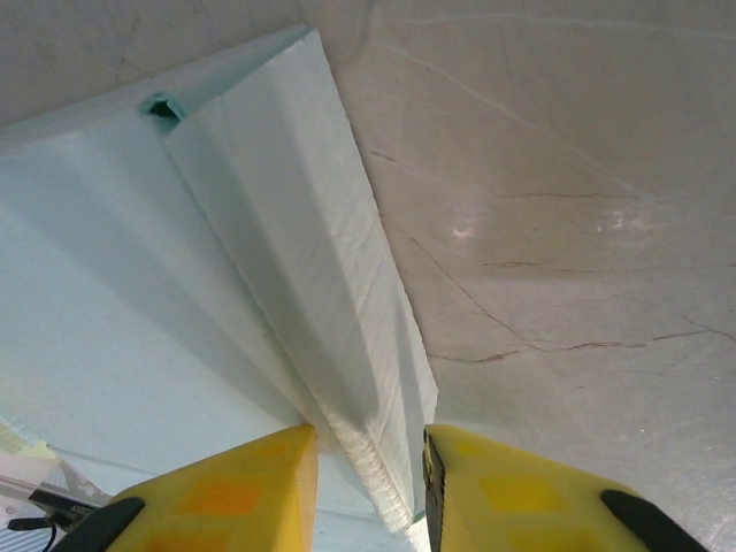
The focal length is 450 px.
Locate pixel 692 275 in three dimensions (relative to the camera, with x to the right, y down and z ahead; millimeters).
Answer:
(64, 0, 86)

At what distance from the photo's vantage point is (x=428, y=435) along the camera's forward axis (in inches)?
3.39

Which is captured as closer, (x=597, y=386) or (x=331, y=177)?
(x=331, y=177)

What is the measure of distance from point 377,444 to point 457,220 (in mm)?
51

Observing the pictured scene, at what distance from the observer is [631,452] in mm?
126

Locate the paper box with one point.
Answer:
(105, 300)

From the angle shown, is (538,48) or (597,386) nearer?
(538,48)

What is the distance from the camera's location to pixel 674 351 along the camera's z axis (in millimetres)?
99

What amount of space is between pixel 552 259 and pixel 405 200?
0.033m

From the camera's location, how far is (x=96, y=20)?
0.092 meters

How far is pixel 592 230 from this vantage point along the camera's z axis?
0.285ft

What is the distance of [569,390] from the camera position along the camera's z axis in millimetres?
118

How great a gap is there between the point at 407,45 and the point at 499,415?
0.344 feet

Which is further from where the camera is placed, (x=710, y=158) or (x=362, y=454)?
(x=362, y=454)

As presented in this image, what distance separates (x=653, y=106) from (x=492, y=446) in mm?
61

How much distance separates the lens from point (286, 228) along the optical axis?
0.240ft

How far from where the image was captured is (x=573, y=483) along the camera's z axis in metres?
0.066

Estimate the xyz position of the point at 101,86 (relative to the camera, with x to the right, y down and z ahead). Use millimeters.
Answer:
(-60, -44, 103)
